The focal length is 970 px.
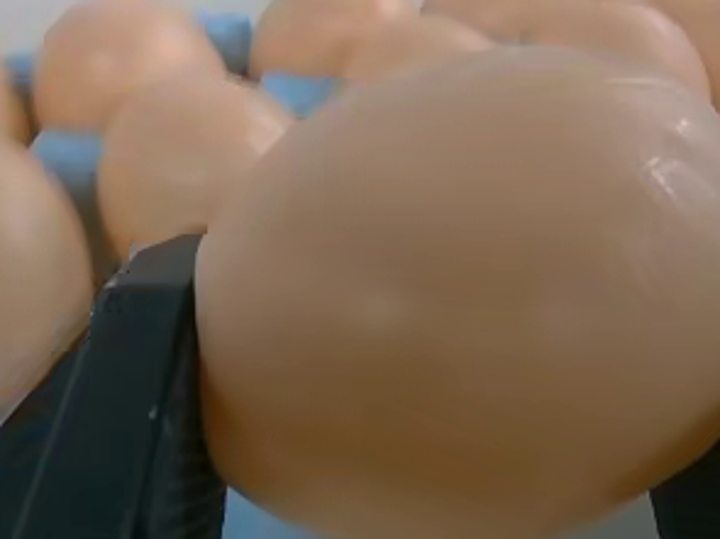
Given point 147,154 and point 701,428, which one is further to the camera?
point 147,154

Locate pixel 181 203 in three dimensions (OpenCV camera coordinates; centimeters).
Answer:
(-2.8, -1.0, 15.0)

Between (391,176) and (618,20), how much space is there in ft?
0.527

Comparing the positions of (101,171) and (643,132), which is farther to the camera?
(101,171)

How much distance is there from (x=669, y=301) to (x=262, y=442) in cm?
3.2

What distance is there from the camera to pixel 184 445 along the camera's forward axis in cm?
7.0

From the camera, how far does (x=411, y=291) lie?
68 millimetres

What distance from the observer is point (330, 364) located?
0.227ft

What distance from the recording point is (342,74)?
0.204 metres

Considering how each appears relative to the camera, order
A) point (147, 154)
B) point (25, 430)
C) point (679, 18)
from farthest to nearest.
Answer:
point (679, 18) > point (147, 154) > point (25, 430)

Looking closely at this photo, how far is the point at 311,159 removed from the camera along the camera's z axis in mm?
74

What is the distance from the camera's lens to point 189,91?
162mm

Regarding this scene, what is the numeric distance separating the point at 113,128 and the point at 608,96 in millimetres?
108

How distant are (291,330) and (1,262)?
8.6 centimetres

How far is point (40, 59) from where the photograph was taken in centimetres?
18.6

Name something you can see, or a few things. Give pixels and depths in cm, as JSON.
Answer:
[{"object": "tan egg", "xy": [489, 296], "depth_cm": 6.7}]

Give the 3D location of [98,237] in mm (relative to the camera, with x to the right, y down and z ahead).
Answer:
(-44, -5, 162)

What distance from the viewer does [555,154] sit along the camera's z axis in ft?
0.225
